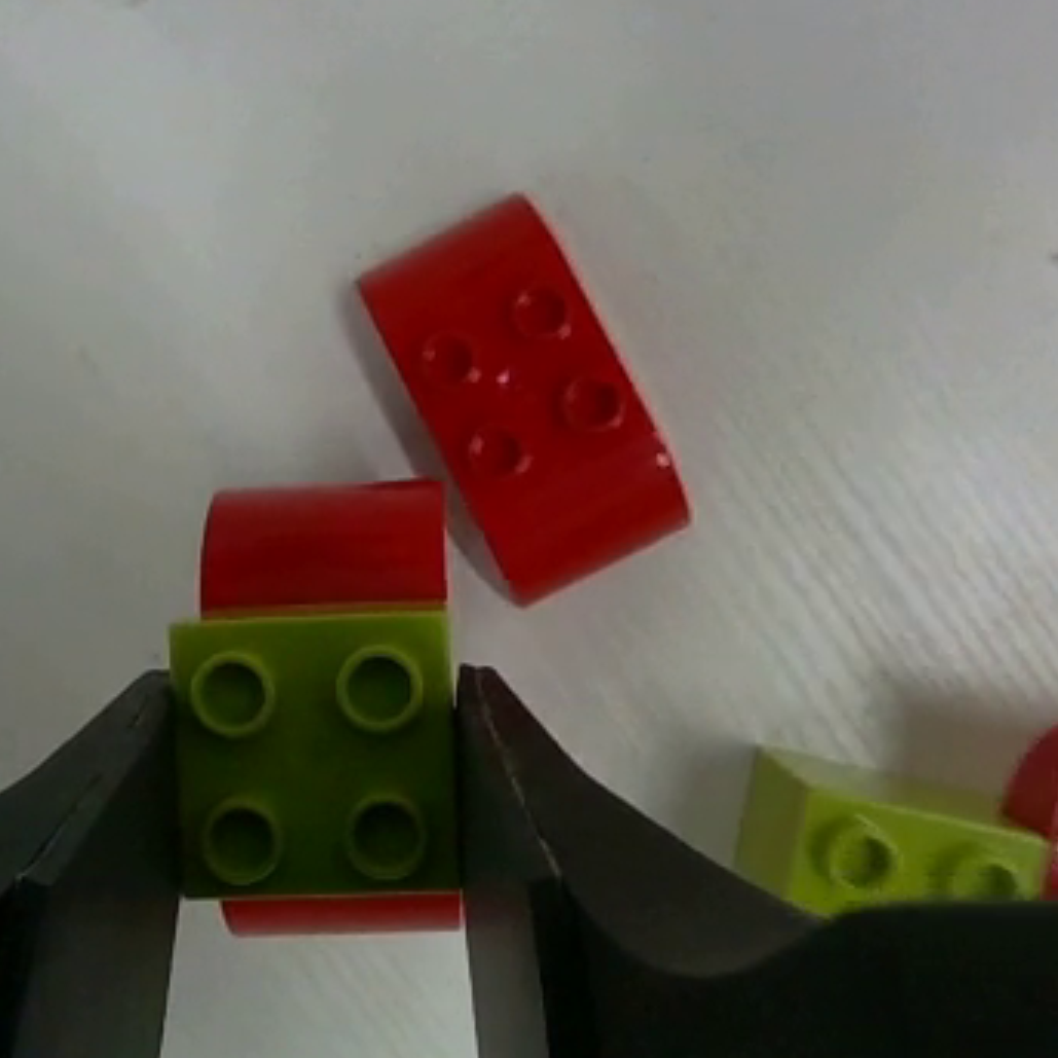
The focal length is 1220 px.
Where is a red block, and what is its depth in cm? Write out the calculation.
Pixel: (529, 405)
Edge pixels: (442, 235), (609, 559)
Span in pixels = √((609 − 442)² + (559 − 235)²) = 365 px
Physical span ≈ 5.8 cm
Depth = focal length × physical span ÷ span in pixels = 1220 × 5.8 ÷ 365 = 19.4 cm
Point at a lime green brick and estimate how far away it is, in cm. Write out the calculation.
Pixel: (316, 775)
Edge pixels: (309, 614), (320, 891)
Span in pixels = √((320 − 309)² + (891 − 614)²) = 277 px
Physical span ≈ 3.1 cm
Depth = focal length × physical span ÷ span in pixels = 1220 × 3.1 ÷ 277 = 13.7 cm
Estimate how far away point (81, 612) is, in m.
0.22
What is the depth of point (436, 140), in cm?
20.9
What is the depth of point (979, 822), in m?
0.16
